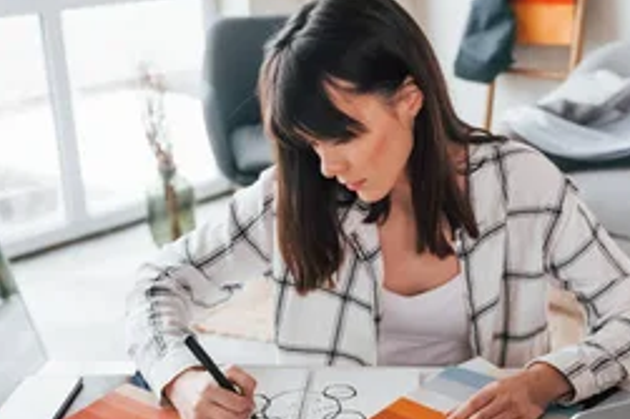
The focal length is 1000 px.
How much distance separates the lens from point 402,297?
1302mm

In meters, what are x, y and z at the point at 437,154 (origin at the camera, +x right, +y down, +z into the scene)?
(0.16, -0.07, 1.26)

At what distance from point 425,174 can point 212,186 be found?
9.90ft

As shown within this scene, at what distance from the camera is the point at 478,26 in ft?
12.2

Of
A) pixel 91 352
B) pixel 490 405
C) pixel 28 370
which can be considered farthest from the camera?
pixel 91 352

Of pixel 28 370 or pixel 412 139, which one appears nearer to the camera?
pixel 412 139

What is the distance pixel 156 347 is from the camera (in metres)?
1.17

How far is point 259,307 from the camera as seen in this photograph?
298 centimetres

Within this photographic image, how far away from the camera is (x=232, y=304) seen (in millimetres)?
3008

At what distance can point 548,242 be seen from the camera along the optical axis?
4.23ft

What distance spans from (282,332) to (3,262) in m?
1.35

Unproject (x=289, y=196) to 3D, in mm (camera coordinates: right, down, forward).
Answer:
(-30, -15, 1277)

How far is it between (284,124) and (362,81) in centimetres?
10

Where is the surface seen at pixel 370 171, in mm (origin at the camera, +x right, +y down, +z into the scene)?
(68, -45, 1204)

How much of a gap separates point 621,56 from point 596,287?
7.35 feet

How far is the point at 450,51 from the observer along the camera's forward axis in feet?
13.4

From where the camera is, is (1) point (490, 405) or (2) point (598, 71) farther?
(2) point (598, 71)

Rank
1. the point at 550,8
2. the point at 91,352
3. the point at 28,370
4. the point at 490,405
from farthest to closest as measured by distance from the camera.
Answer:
the point at 550,8 → the point at 91,352 → the point at 28,370 → the point at 490,405

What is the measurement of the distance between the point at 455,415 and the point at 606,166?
216cm

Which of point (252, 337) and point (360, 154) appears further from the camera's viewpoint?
point (252, 337)

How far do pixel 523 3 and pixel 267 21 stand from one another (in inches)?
38.6

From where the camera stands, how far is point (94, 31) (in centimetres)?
383

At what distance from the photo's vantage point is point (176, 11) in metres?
4.13
